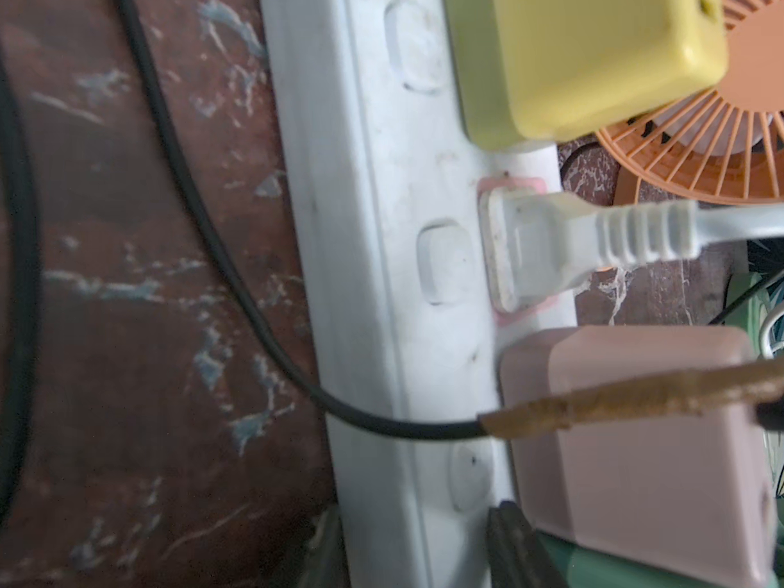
[INFO] TCP to the white power strip seen at <384, 163> along tool axis: 2.0 centimetres.
[INFO] lateral and vertical gripper move to the white power strip seen at <384, 163>: Left by 0.5 centimetres; up by 6.9 centimetres.
